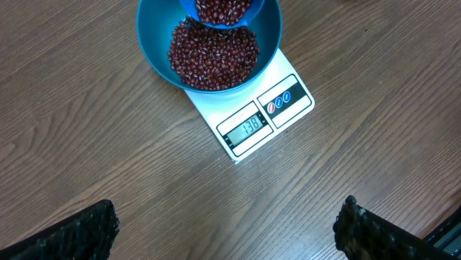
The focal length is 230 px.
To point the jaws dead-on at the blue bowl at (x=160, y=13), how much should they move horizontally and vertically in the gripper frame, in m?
left 0.092m, up 0.076m
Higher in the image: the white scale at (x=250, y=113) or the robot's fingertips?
the white scale at (x=250, y=113)
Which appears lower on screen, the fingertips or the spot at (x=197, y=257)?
the spot at (x=197, y=257)
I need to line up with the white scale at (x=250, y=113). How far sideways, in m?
right 0.028m
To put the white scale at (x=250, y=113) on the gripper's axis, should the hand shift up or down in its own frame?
down
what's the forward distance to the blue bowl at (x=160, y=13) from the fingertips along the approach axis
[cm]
approx. 26.8cm
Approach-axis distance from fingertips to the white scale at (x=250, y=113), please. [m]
approx. 0.251m
